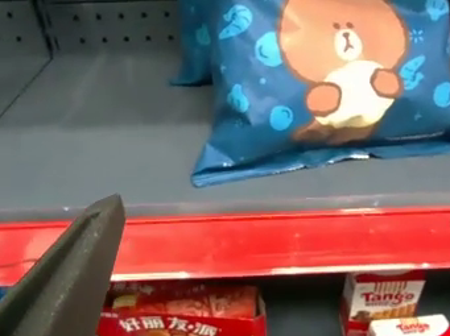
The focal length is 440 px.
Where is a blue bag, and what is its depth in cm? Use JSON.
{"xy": [335, 90], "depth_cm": 29.1}
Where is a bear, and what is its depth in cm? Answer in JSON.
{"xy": [345, 41], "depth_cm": 28.7}
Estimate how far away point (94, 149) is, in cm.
33.5
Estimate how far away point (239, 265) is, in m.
0.28
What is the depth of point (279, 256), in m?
0.28
